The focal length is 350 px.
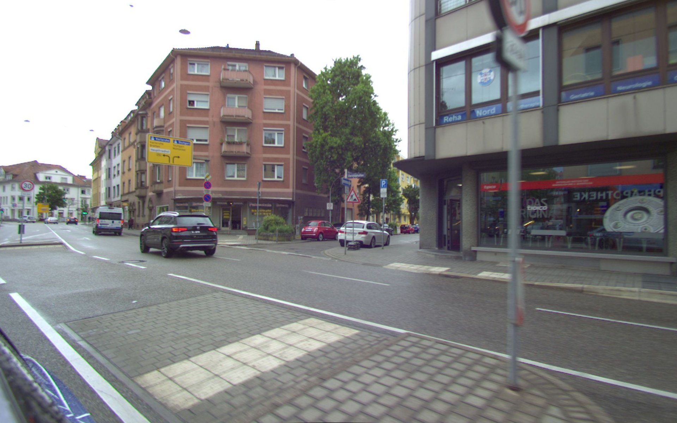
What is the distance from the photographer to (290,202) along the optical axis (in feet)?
111

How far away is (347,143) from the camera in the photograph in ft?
104

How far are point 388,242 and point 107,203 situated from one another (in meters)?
57.8

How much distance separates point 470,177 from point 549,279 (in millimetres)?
4070

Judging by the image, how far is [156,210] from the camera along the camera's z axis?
37448 millimetres

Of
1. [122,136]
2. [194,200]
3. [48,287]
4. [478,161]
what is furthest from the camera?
[122,136]

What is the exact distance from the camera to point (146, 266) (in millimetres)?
12442

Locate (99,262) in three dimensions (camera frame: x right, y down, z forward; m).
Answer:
(-9.22, 2.01, 13.89)

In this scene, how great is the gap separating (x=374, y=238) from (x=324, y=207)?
70.9ft

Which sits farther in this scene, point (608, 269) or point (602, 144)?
point (608, 269)

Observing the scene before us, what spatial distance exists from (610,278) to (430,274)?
15.6 ft

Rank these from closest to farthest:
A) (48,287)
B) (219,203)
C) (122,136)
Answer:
(48,287)
(219,203)
(122,136)

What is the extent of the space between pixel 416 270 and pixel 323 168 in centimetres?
2104

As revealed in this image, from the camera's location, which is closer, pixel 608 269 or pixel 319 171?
pixel 608 269

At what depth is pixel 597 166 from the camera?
1012cm

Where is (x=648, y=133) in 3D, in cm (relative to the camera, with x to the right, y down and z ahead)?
(753, -180, 841)

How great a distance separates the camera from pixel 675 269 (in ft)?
29.4

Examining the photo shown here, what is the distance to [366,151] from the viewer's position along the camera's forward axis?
3501 centimetres

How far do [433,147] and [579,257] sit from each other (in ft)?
17.5

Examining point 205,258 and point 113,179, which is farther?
point 113,179

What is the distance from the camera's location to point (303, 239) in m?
25.1

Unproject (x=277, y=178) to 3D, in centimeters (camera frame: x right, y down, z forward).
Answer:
(-543, -300, 3408)

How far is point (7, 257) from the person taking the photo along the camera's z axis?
1669 centimetres
